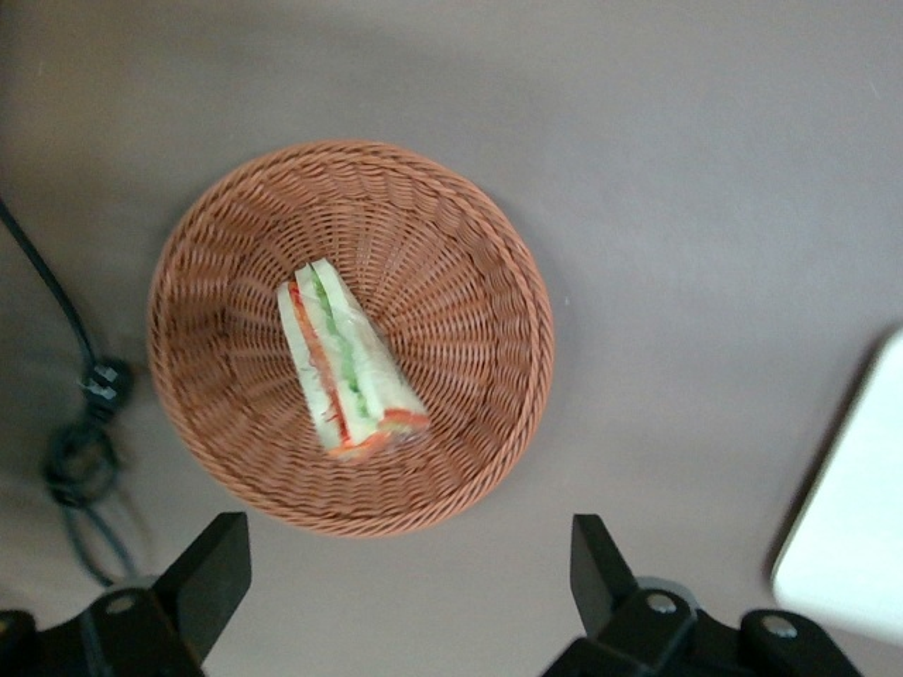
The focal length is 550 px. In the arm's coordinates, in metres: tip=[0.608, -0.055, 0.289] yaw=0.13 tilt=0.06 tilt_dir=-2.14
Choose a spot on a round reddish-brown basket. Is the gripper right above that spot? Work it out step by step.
Round reddish-brown basket: at (467, 253)
Going straight down, the gripper lands at: (450, 341)
Gap right in the picture ≈ 0.014 m
Gap up in the picture ≈ 0.067 m
Picture right, in the arm's axes = (cos(yaw), sin(yaw)) = (cos(0.13), sin(0.13)) = (0.992, 0.130)
Picture up, in the arm's axes = (-sin(yaw), cos(yaw)) = (-0.130, 0.992)
Move = gap right × picture right + gap up × picture up = 0.014 × (0.992, 0.130) + 0.067 × (-0.130, 0.992) = (0.005, 0.068) m
Goal = tip + move = (0.608, -0.055) + (0.005, 0.068) = (0.613, 0.013) m
Length of the move = √(0.005² + 0.068²) = 0.068 m
Lined up (within 0.02 m)? 0.068 ≥ 0.02, so no
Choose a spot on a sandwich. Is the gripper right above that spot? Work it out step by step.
Sandwich: at (347, 364)
Going straight down, the gripper lands at: (450, 341)
Gap right in the picture ≈ -0.062 m
Gap up in the picture ≈ 0.001 m
Picture right, in the arm's axes = (cos(yaw), sin(yaw)) = (cos(0.13), sin(0.13)) = (0.992, 0.130)
Picture up, in the arm's axes = (-sin(yaw), cos(yaw)) = (-0.130, 0.992)
Move = gap right × picture right + gap up × picture up = -0.062 × (0.992, 0.130) + 0.001 × (-0.130, 0.992) = (-0.062, -0.007) m
Goal = tip + move = (0.608, -0.055) + (-0.062, -0.007) = (0.546, -0.062) m
Length of the move = √((-0.062)² + (-0.007)²) = 0.062 m
Lined up (within 0.02 m)? 0.062 ≥ 0.02, so no
